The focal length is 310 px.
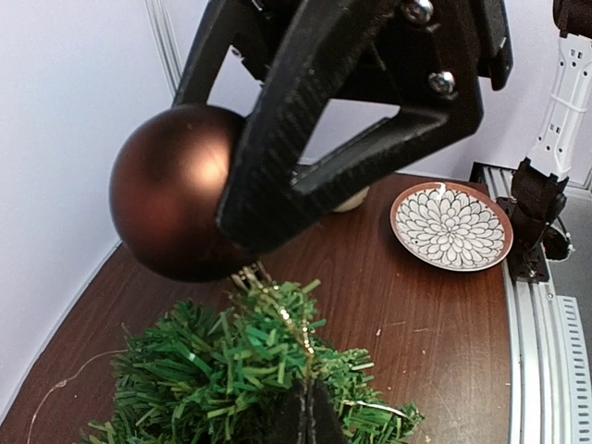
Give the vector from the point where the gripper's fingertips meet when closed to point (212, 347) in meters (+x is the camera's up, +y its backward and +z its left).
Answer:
(0.013, -0.007, 0.033)

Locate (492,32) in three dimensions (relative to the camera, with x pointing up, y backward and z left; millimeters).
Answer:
(53, -61, -51)

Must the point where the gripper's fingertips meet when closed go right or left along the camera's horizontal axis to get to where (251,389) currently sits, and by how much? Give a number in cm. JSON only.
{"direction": "left", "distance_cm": 1.8}

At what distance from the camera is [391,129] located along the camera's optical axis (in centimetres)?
7.5

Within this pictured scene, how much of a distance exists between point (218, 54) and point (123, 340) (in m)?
0.46

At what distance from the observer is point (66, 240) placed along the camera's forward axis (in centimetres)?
46.6

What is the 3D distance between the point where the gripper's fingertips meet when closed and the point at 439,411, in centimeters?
29.3

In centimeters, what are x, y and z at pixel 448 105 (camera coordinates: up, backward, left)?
(3.4, -7.2, -3.8)

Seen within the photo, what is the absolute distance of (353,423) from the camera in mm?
127

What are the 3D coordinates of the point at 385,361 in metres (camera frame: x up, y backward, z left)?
(-0.158, -0.348, -0.099)

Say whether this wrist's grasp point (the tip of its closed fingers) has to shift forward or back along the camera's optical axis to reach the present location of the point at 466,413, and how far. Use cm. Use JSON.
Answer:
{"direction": "forward", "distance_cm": 18.8}

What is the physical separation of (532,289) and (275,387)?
1.517 feet

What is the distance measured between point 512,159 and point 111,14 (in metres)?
0.93

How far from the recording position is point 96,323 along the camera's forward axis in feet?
1.40

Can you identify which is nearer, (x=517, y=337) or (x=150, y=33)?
(x=517, y=337)

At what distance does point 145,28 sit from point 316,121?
29.82 inches

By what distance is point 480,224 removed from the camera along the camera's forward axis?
47.5cm

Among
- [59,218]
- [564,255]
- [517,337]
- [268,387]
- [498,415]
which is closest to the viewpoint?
[268,387]

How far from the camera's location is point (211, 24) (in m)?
0.09

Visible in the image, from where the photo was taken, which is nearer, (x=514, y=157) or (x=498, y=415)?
(x=498, y=415)

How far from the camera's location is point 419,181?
1.970 ft

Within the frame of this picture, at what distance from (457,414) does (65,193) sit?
698 mm

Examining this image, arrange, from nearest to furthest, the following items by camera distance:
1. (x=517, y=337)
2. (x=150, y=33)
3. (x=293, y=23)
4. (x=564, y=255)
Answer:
1. (x=293, y=23)
2. (x=517, y=337)
3. (x=564, y=255)
4. (x=150, y=33)

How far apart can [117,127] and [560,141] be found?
77.7 cm

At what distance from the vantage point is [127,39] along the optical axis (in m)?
0.51

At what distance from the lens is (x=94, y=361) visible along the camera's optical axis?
1.232ft
